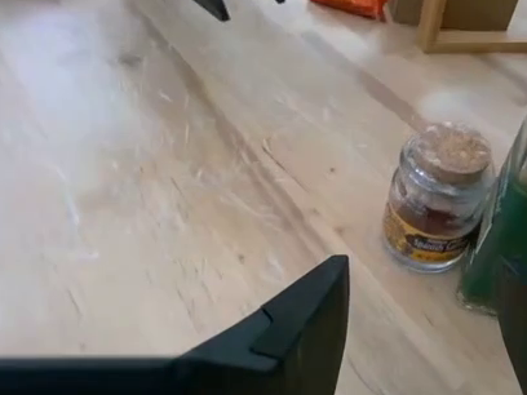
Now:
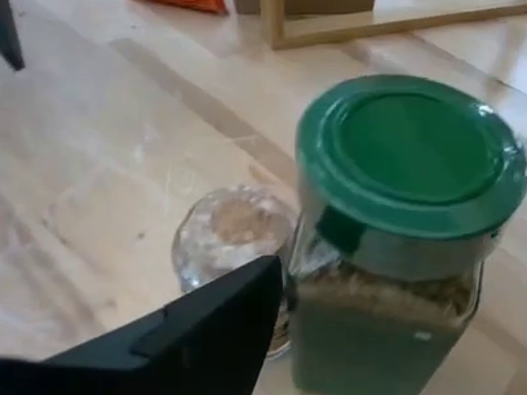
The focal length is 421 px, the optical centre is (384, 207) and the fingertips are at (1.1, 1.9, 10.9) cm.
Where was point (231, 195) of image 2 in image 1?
[447, 128]
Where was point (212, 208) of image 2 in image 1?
[431, 136]
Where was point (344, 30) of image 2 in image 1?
[485, 43]
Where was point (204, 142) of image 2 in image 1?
[374, 112]
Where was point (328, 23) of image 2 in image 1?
[472, 37]
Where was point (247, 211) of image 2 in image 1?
[461, 138]
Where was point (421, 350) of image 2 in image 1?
out of view
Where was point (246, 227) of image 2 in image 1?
[461, 149]
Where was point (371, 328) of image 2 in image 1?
out of view
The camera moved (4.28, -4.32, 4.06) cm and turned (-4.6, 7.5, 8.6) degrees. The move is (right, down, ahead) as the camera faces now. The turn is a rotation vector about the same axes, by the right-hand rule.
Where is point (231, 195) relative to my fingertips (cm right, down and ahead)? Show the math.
Match in image 1: (447, 128)
Lens distortion: small
Without the rotation = (447, 128) rotated by (4.6, -7.5, -8.6) degrees = (377, 89)
Disparity in x = 377 - 231 = 146 px
Pixels from centre = 377 - 384 = -7 px
Depth = (focal length * move right - pixels from centre * move ahead) / disparity = (421 * 4.28 - (-7) * 4.06) / 146 = (1801.88 - (-28.42)) / 146 = 1830.3 / 146 = 12.5 cm
Right of the camera = (x - centre x) * depth / focal length = (231 - 384) * 12.5 / 421 = -4.5 cm
Down from the camera = (y - centre y) * depth / focal length = (195 - 207) * 12.5 / 421 = -0.4 cm
Offset = (right, down, depth) - fingertips = (-4.5, -0.4, 12.5) - (1.1, 1.9, 10.9) = (-5.6, -2.3, 1.6) cm
Between the fingers? no
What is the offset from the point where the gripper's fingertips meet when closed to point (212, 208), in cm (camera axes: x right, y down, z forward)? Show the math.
Match in image 1: (431, 136)
Lens distortion: small
Without the rotation = (431, 136) rotated by (4.6, -7.5, -8.6) degrees = (362, 99)
Disparity in x = 362 - 212 = 150 px
Pixels from centre = 362 - 384 = -22 px
Depth = (focal length * move right - pixels from centre * move ahead) / disparity = (421 * 4.28 - (-22) * 4.06) / 150 = (1801.88 - (-89.32)) / 150 = 1891.2 / 150 = 12.6 cm
Right of the camera = (x - centre x) * depth / focal length = (212 - 384) * 12.6 / 421 = -5.1 cm
Down from the camera = (y - centre y) * depth / focal length = (208 - 207) * 12.6 / 421 = 0.0 cm
Offset = (right, down, depth) - fingertips = (-5.1, 0.0, 12.6) - (1.1, 1.9, 10.9) = (-6.2, -1.9, 1.7) cm
Between the fingers? no
